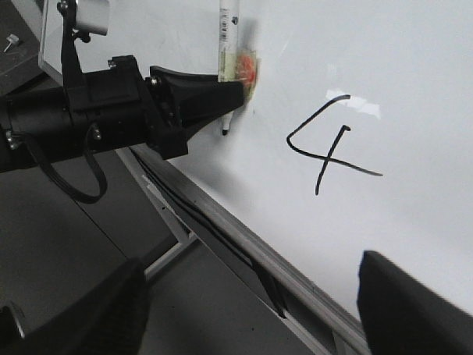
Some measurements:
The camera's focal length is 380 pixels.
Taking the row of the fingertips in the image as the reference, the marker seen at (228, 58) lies above it.
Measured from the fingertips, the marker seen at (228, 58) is 25.1 cm away.
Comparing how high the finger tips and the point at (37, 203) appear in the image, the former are lower.
